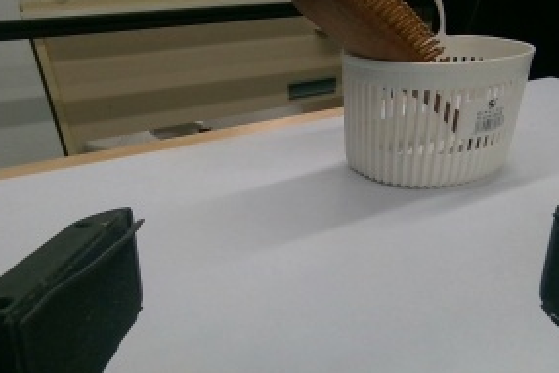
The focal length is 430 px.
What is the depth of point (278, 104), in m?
1.642
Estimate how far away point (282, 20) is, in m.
1.479
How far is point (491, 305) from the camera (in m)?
0.224
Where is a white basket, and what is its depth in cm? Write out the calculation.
Pixel: (429, 110)
Opposite edges: (345, 65), (517, 110)
Apparent span = √((517 - 345)² + (110 - 65)²) = 178 px
True span ≈ 14.1 cm
Depth = focal length · true span / apparent span = 430 · 14.1 / 178 = 34.1 cm
